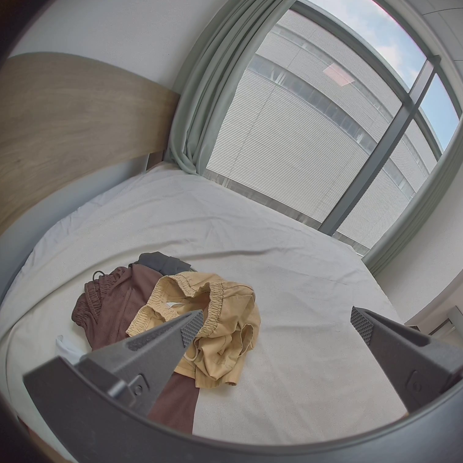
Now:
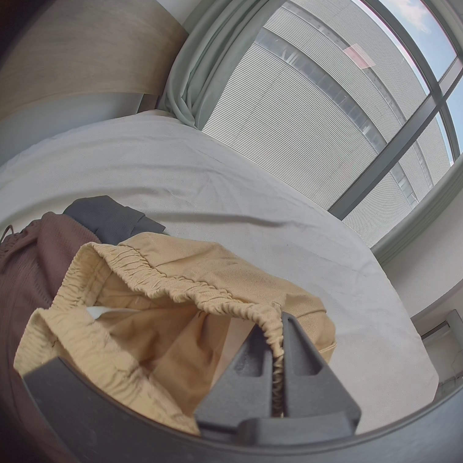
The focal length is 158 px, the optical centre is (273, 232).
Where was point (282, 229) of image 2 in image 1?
[267, 255]
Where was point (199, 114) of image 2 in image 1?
[199, 163]
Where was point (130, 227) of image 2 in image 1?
[175, 267]
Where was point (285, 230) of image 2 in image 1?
[269, 255]
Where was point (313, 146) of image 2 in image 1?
[297, 176]
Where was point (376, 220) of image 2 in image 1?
[365, 231]
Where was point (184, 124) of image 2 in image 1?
[188, 174]
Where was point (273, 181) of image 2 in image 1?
[263, 212]
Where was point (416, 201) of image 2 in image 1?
[403, 208]
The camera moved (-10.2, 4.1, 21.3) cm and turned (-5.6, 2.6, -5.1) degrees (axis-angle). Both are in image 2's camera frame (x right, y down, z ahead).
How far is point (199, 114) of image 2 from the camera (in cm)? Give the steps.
Same point in image 1: (199, 163)
Lens distortion: too large to triangulate
Depth by eye: about 74.0 cm
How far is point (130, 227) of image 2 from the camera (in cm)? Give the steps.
Same point in image 1: (175, 267)
Lens distortion: too large to triangulate
Depth by eye: about 15.9 cm
